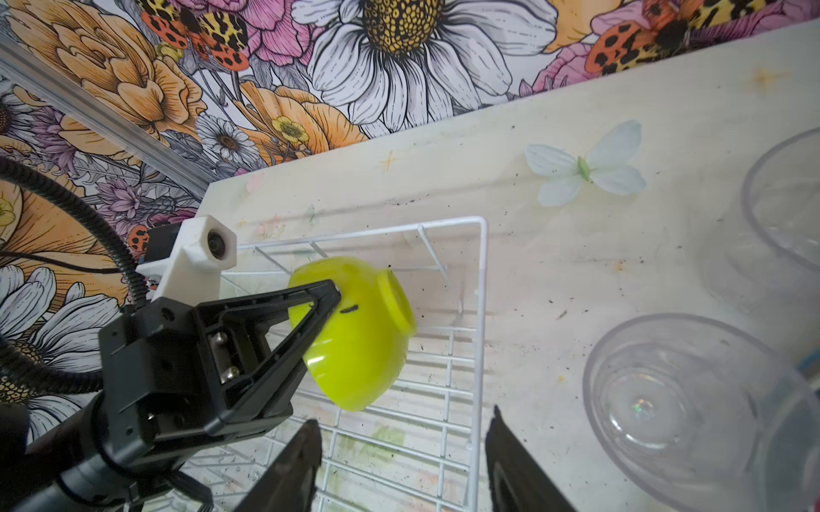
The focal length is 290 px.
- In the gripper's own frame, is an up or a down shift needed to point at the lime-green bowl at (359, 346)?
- down
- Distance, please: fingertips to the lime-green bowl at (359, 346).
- 8.1 cm
